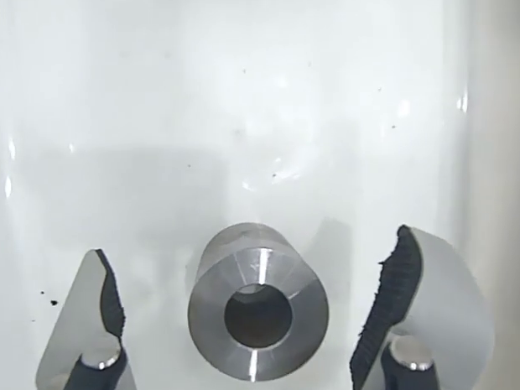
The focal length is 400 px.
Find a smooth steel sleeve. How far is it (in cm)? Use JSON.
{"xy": [256, 319], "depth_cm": 10.8}
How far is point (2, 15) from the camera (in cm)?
13.4
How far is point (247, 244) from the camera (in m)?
0.11
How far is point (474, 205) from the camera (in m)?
0.14
